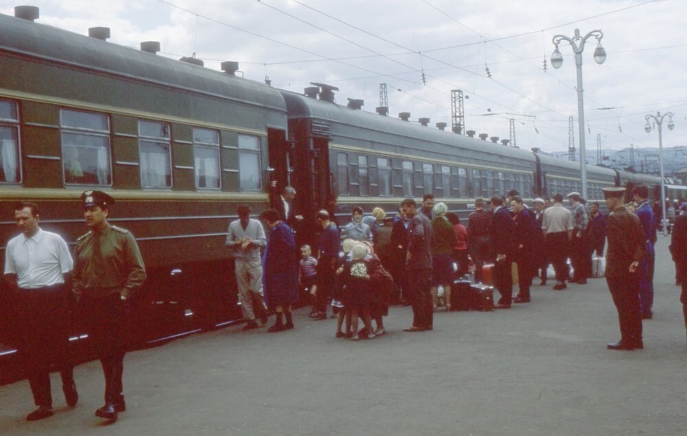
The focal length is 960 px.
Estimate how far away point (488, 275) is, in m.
17.938
